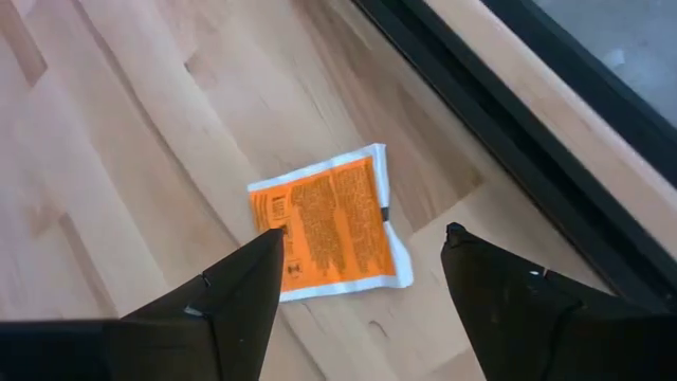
The gap from the gripper tips to the black frame rail at (630,260) is around 4.0 inches.
